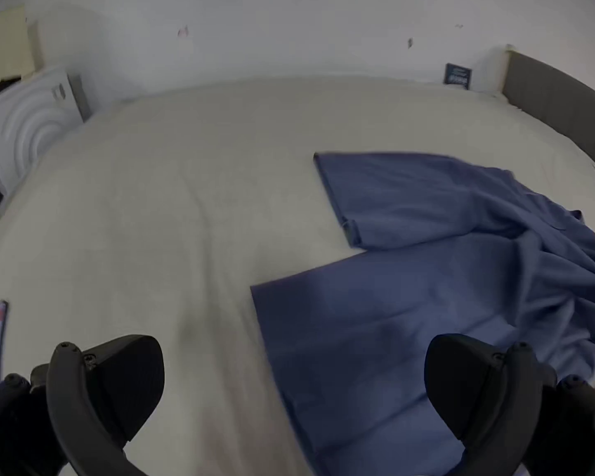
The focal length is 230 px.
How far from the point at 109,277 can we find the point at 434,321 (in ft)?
0.979

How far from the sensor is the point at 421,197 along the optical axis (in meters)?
0.237

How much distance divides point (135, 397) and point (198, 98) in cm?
69.8

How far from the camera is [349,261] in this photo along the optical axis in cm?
19.4

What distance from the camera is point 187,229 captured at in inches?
8.81

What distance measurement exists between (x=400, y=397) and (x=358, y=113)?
17.69 inches

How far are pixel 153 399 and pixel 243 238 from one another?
0.164 metres

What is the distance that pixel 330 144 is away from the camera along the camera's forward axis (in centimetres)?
32.3

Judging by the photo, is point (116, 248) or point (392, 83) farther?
point (392, 83)

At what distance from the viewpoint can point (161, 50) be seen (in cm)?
67.5

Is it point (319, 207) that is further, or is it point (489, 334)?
point (319, 207)

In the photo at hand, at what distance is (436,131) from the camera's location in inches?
14.31

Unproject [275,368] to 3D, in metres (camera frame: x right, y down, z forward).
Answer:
(-0.014, 0.087, 0.141)

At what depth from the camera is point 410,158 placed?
0.938 ft

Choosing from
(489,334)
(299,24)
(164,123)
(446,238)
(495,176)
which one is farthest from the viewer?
(299,24)

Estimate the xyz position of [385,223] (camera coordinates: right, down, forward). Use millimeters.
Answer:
(83, -13, 212)

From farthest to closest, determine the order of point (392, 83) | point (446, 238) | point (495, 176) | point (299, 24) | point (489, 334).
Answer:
point (299, 24)
point (392, 83)
point (495, 176)
point (446, 238)
point (489, 334)

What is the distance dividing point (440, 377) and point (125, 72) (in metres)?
1.336

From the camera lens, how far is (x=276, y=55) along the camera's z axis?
0.771m

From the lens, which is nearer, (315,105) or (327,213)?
(327,213)

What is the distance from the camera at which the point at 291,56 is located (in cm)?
77.8

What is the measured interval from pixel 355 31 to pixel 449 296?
3.426 ft

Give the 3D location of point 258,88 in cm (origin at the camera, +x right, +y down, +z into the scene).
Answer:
(-10.7, -40.8, 55.3)
